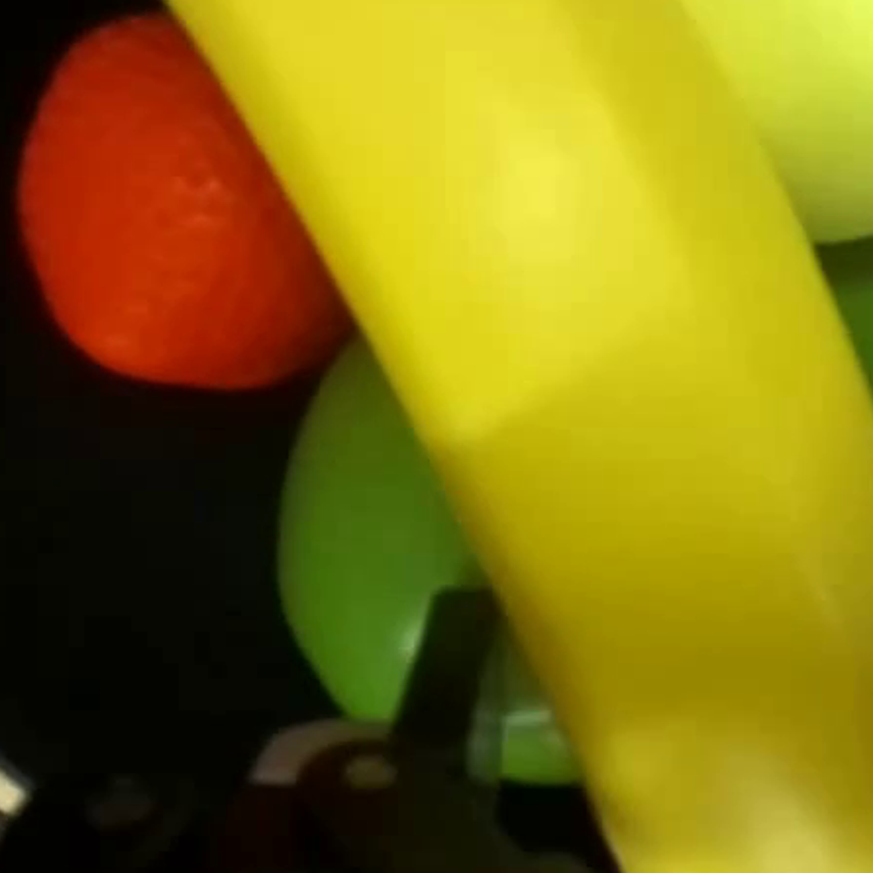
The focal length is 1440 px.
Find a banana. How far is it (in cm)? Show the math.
Location: (646, 387)
Endpoints: (458, 507), (835, 308)
Apparent span = √((835 − 458)² + (507 − 308)²) = 426 px
Physical span ≈ 3.9 cm
Distance = focal length × physical span ÷ apparent span = 1440 × 3.9 ÷ 426 = 13.2 cm
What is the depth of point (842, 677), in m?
0.134
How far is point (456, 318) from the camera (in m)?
0.126
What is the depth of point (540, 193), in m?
0.121
